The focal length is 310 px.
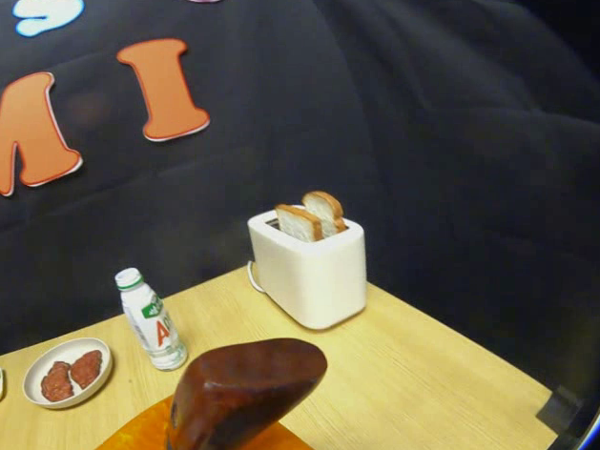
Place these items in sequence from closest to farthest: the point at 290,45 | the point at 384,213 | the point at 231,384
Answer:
the point at 231,384 → the point at 290,45 → the point at 384,213

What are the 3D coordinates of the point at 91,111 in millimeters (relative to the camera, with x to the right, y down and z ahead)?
(-431, -313, 524)

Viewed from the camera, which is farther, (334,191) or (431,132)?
(334,191)

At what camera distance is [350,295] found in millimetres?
458

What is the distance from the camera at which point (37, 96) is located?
441mm

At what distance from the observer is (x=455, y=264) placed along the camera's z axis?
774mm

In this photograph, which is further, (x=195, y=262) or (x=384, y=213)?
(x=384, y=213)

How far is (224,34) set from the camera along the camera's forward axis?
64.4cm

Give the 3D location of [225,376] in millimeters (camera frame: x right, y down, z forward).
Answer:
(-14, 37, 58)

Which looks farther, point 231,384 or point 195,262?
point 195,262

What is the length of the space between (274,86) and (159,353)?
2.455 feet

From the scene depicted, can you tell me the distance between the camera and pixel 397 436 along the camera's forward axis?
25.7cm

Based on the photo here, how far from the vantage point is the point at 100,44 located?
1.612ft

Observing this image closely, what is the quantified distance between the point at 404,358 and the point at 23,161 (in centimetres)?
84.7

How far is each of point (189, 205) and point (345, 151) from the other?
0.492m

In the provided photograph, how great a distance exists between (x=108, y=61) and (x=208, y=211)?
49.9 cm

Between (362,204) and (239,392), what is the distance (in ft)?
3.080

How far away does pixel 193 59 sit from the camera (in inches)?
24.41

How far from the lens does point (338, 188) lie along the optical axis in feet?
2.979

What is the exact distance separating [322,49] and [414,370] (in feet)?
2.986

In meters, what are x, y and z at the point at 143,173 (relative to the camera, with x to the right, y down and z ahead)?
(-0.345, -0.144, 0.624)

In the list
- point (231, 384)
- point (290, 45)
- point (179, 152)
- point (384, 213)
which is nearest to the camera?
point (231, 384)

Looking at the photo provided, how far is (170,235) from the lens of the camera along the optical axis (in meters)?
0.692
